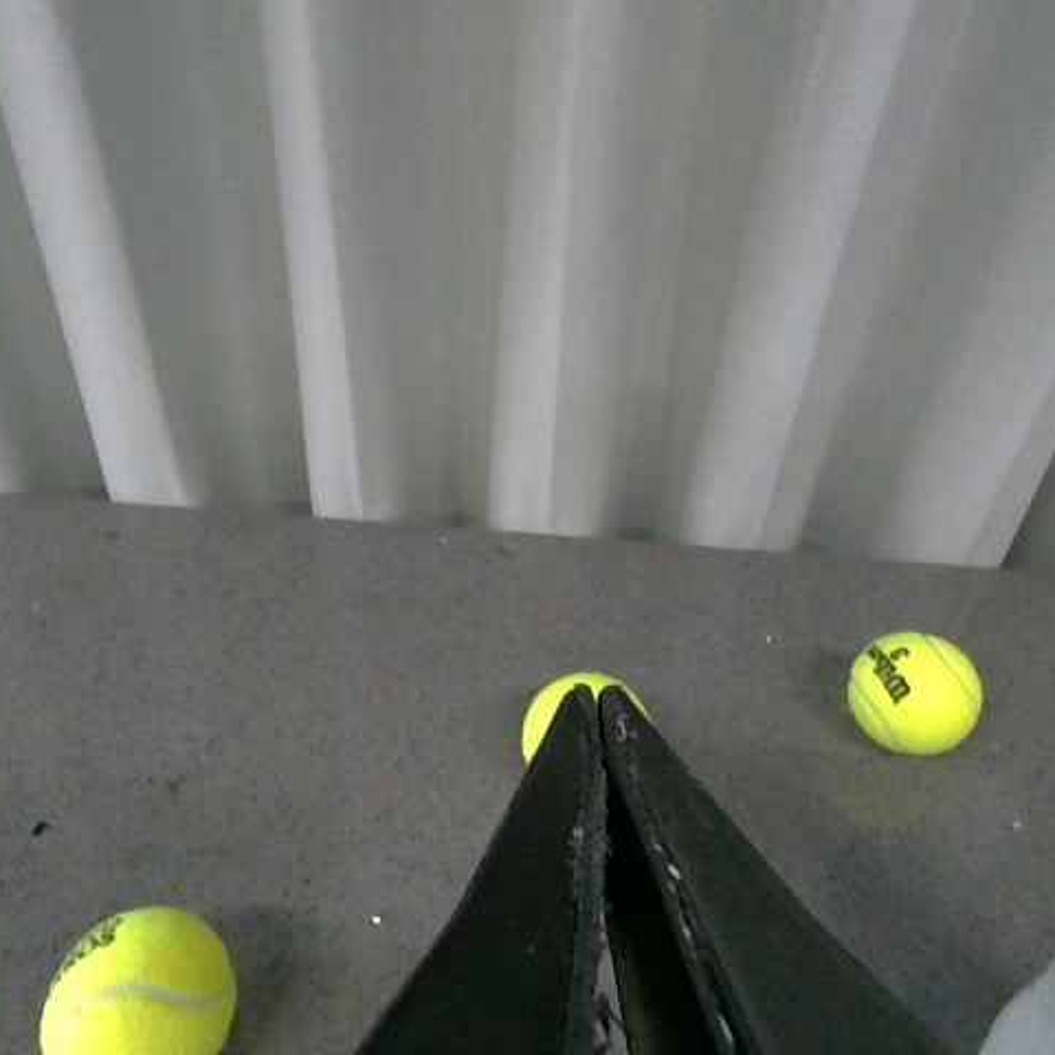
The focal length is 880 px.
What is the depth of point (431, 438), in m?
0.648
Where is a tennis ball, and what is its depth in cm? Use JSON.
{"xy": [143, 987], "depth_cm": 31.1}
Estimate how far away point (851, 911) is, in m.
0.419
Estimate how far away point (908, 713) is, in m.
0.470
